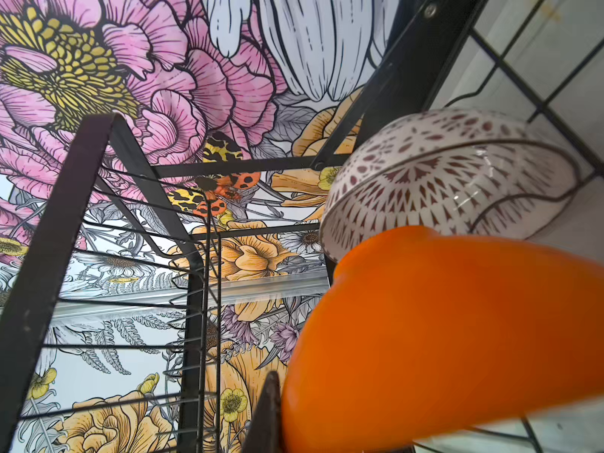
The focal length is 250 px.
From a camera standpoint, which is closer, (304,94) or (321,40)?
(321,40)

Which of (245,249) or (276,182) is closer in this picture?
(276,182)

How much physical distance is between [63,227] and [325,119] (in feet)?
0.78

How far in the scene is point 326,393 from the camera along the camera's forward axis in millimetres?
59

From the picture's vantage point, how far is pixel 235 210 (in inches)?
15.06

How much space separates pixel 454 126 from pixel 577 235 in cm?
8.9

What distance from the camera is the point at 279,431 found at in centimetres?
6.2

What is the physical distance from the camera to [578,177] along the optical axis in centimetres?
10.9

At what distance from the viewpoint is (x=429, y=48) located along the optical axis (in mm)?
162

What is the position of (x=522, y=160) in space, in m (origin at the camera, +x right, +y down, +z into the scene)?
(0.103, -0.029, 0.128)

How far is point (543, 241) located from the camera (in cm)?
14.4

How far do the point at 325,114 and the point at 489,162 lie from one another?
0.16 m

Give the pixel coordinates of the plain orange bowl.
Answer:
(461, 333)

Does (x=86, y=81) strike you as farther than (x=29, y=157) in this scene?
No

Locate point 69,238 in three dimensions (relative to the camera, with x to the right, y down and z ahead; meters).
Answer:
(-0.097, 0.005, 0.100)

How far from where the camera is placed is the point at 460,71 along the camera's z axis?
0.543ft

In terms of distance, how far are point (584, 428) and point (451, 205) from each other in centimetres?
12.1

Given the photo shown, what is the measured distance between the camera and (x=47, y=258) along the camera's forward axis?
0.09 metres
